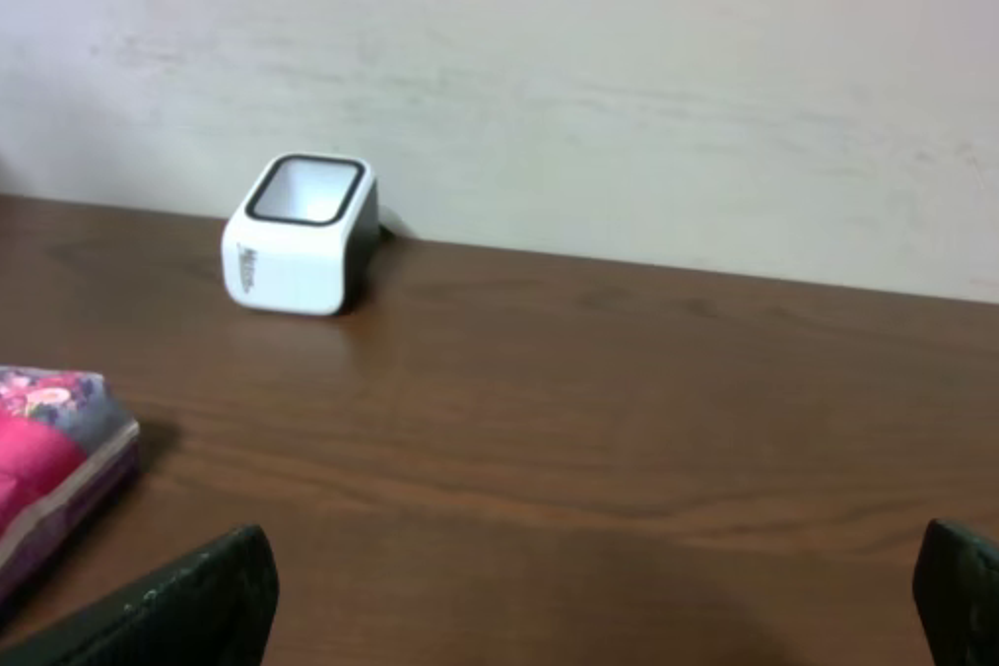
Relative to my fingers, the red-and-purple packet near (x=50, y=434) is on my left.
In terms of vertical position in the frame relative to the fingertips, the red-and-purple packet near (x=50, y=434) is further up.
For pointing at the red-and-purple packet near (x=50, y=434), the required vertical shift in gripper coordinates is down.
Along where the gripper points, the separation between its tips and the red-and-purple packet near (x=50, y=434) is 15.4 centimetres.
